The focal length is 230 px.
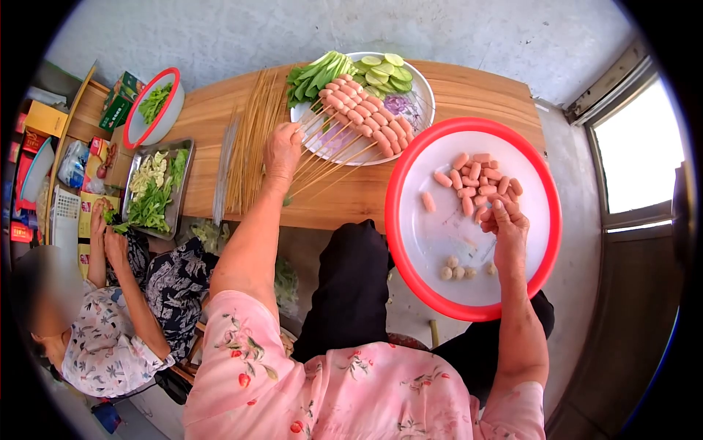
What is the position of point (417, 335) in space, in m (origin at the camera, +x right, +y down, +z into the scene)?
(0.253, 0.418, 0.706)

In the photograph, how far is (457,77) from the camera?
1.552 ft

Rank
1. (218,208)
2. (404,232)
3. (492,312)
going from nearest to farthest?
(492,312) < (404,232) < (218,208)

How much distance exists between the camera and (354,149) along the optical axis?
1.593 feet

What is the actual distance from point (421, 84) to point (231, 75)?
2.983ft

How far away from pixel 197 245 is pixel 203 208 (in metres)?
0.166

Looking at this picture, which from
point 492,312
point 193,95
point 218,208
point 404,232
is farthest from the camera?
point 193,95

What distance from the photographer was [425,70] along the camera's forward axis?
0.500 m

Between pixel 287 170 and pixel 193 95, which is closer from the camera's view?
pixel 287 170

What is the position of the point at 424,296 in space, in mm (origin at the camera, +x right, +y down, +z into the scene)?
(126, 125, 333)

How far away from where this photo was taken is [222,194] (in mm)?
549

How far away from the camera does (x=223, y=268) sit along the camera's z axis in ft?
0.829

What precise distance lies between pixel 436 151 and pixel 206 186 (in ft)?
2.057

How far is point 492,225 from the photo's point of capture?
0.335 m

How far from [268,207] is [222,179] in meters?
0.332

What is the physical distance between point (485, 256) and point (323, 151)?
43.6cm

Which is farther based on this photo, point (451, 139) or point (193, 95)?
point (193, 95)

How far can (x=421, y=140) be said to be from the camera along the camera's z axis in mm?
356

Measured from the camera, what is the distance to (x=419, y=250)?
445 mm

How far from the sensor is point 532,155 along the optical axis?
0.322m

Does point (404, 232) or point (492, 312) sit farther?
point (404, 232)

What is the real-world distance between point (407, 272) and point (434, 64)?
21.78 inches

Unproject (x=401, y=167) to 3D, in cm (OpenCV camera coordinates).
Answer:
(9.0, -8.5, 36.1)
